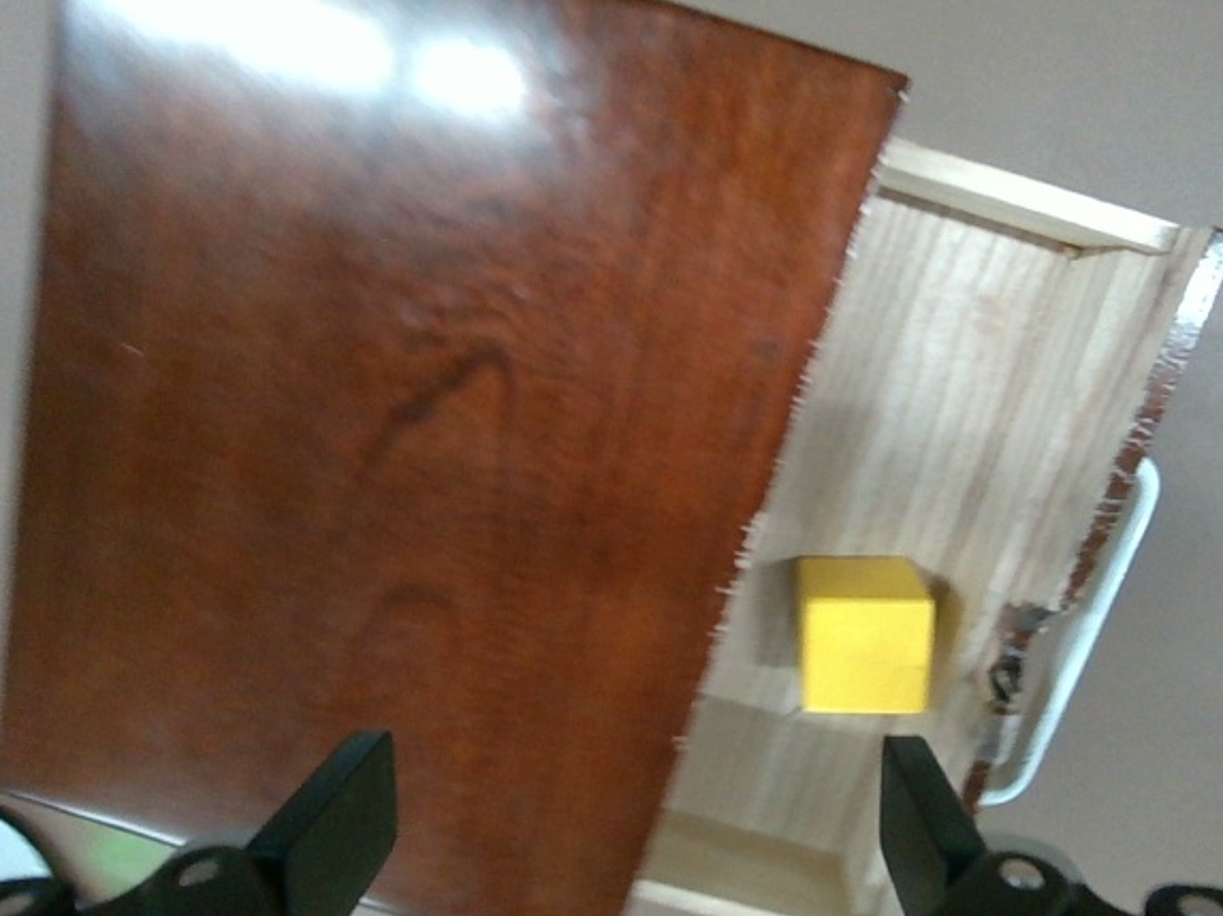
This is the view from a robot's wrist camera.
Operator: the block near (865, 607) how wide
A rough figure will do.
Robot: 0.05 m
Operator: How far into the scene is the block near (865, 607), counting from the camera? A rough figure will do.
Robot: 0.32 m
